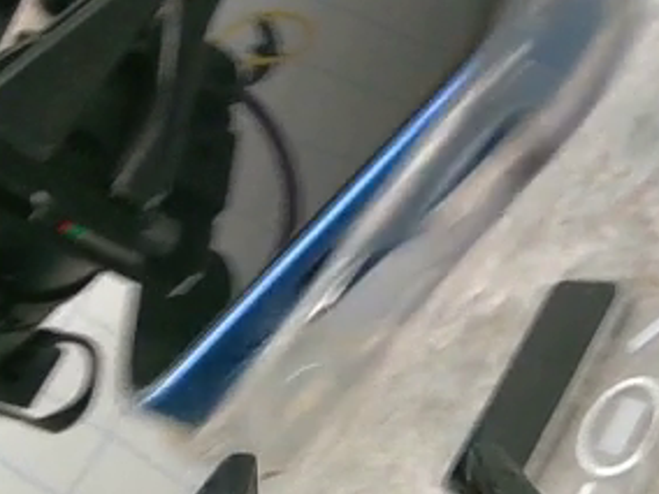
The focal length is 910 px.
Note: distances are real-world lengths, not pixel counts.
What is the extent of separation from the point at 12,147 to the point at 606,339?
1.259 ft

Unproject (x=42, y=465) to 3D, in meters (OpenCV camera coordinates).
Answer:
(-0.239, 0.181, 0.780)

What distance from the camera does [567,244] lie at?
614 millimetres

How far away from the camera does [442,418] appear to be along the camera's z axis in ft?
1.984

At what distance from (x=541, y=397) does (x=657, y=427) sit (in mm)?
86

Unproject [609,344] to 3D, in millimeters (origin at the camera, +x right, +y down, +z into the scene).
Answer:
(153, 53, 500)

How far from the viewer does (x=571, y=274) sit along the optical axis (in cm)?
58.2

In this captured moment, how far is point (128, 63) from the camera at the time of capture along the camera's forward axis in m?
0.204

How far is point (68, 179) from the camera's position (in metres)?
0.202

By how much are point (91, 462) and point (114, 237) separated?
63.1cm

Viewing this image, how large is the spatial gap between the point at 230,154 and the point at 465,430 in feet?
1.297

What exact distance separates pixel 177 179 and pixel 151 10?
0.149ft

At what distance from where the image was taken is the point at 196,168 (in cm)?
21.4

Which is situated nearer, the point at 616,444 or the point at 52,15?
the point at 52,15

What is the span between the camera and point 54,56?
0.599 feet

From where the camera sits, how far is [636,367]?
0.470 m

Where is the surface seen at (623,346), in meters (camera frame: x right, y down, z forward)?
(0.157, 0.053, 0.490)

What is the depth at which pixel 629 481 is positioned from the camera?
1.398 feet

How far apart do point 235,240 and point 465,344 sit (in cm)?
43.9
